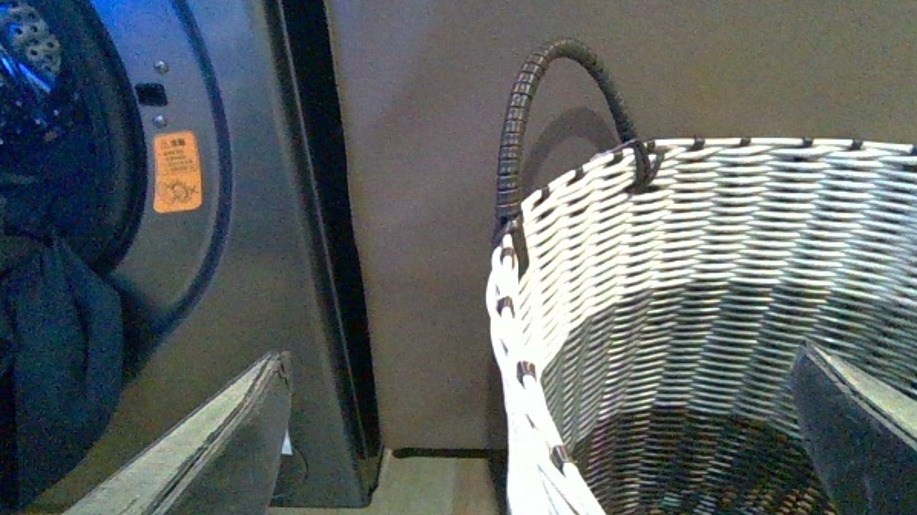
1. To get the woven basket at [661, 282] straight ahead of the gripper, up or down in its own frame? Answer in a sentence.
To aim directly at the woven basket at [661, 282], the end effector must shift, in its own frame, down.
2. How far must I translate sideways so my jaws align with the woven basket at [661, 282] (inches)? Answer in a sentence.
The TCP must translate sideways to align with the woven basket at [661, 282], by 5.1 in to the right.
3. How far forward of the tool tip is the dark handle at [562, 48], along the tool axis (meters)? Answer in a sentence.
The forward distance from the fingertips along the tool axis to the dark handle at [562, 48] is 0.262 m.
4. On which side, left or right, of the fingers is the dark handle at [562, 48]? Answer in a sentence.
The dark handle at [562, 48] lies to the gripper's right.
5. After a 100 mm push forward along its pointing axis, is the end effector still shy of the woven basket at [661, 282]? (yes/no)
yes
